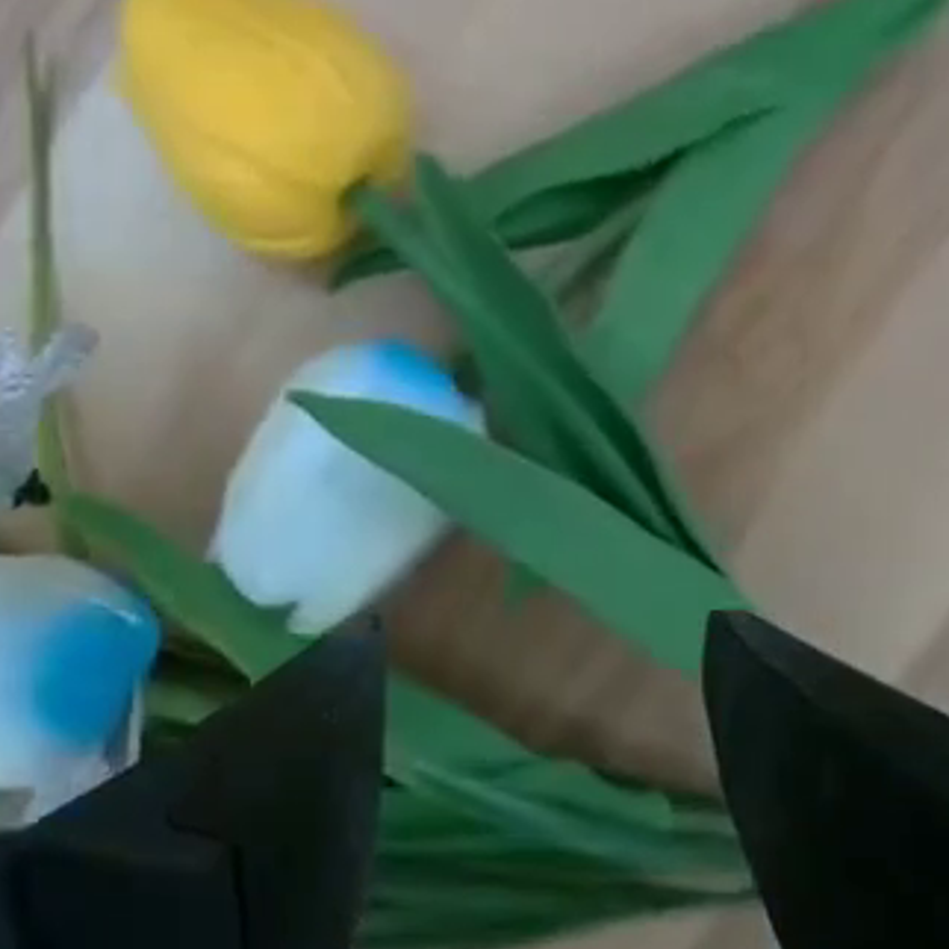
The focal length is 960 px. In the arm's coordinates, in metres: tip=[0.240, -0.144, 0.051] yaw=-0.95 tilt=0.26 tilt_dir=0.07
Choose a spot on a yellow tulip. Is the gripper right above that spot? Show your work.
Yellow tulip: pixel (263, 86)
Spot straight below the gripper: (480, 553)
Error right in the image ≈ -0.034 m
Error up in the image ≈ 0.070 m
Image right, in the arm's axes = (cos(yaw), sin(yaw)) = (cos(-0.95), sin(-0.95)) = (0.582, -0.813)
Image up, in the arm's axes = (-sin(yaw), cos(yaw)) = (0.813, 0.582)
Move = error right · image right + error up · image up = -0.034 · (0.582, -0.813) + 0.070 · (0.813, 0.582) = (0.037, 0.068) m
Goal = tip + move = (0.240, -0.144) + (0.037, 0.068) = (0.277, -0.076) m
Length of the move = √(0.037² + 0.068²) = 0.077 m
Lined up (within 0.02 m)? 0.077 ≥ 0.02, so no
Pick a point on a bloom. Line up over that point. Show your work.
Bloom: pixel (328, 526)
Spot straight below the gripper: (480, 553)
Error right in the image ≈ -0.025 m
Error up in the image ≈ 0.011 m
Image right, in the arm's axes = (cos(yaw), sin(yaw)) = (cos(-0.95), sin(-0.95)) = (0.582, -0.813)
Image up, in the arm's axes = (-sin(yaw), cos(yaw)) = (0.813, 0.582)
Move = error right · image right + error up · image up = -0.025 · (0.582, -0.813) + 0.011 · (0.813, 0.582) = (-0.006, 0.027) m
Goal = tip + move = (0.240, -0.144) + (-0.006, 0.027) = (0.234, -0.117) m
Length of the move = √((-0.006)² + 0.027²) = 0.028 m
Lined up to begin with (within 0.02 m)? 0.028 ≥ 0.02, so no
